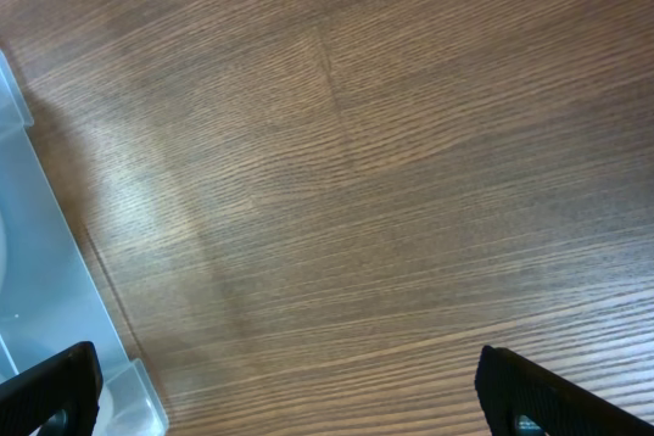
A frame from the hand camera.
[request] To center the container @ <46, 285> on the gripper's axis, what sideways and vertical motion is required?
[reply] Left 0.206 metres and down 0.111 metres.
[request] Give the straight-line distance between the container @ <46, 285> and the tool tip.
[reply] 0.303 metres.
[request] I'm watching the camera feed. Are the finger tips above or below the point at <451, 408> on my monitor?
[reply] Above.
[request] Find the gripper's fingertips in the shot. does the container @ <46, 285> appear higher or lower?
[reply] Higher.
